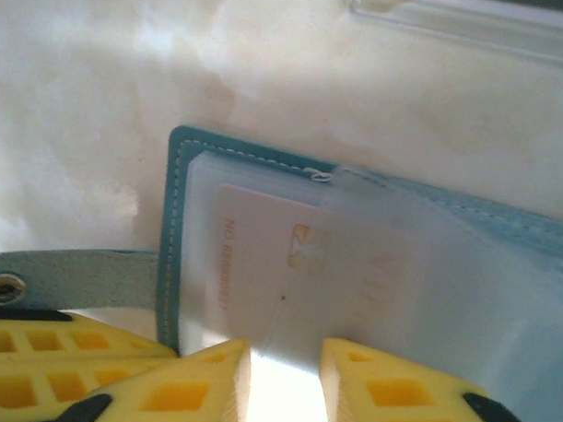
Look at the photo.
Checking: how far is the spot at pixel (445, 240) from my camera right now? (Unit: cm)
In camera coordinates, the spot at pixel (445, 240) has a depth of 7.6 centimetres.
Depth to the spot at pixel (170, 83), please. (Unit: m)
The distance from the camera to the spot at pixel (170, 83) is 0.098 metres.
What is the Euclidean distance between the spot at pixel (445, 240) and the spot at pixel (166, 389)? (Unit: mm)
Going straight from the spot at pixel (445, 240) to the spot at pixel (166, 389) covers 64 millimetres.
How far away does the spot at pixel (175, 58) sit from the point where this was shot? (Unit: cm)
Relative to the camera, the spot at pixel (175, 58) sits at a depth of 9.5 centimetres.
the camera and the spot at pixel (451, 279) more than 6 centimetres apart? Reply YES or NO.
YES
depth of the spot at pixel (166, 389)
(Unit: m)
The camera sees the spot at pixel (166, 389) at a depth of 0.069 metres.
